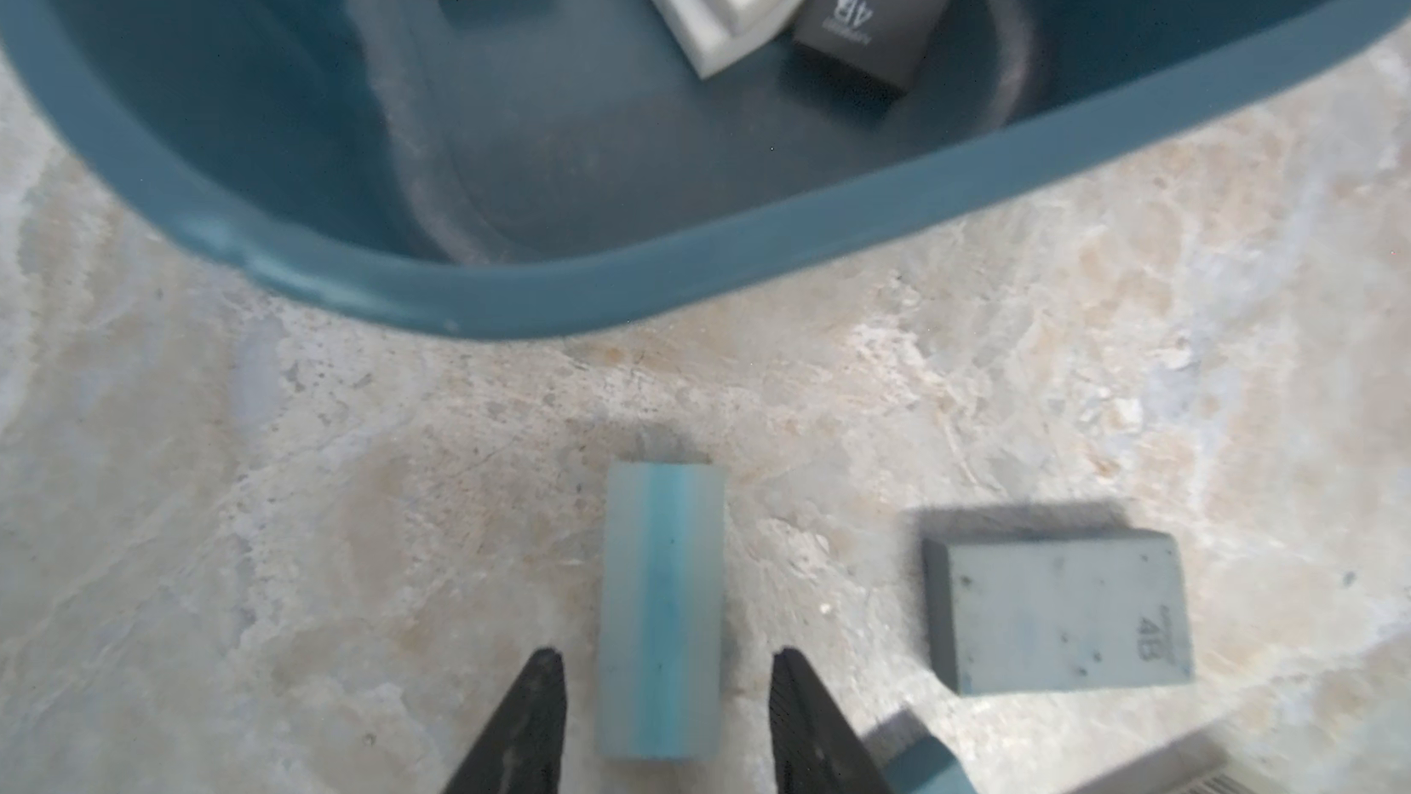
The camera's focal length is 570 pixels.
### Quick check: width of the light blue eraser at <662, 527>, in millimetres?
21 millimetres

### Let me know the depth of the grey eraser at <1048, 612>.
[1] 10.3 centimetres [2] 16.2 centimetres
1

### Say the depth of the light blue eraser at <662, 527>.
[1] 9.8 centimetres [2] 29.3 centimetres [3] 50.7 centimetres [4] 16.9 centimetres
1

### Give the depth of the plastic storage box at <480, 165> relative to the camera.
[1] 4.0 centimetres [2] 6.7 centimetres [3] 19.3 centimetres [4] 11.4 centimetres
4

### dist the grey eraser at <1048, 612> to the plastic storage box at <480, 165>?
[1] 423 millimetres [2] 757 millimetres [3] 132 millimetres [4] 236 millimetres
3

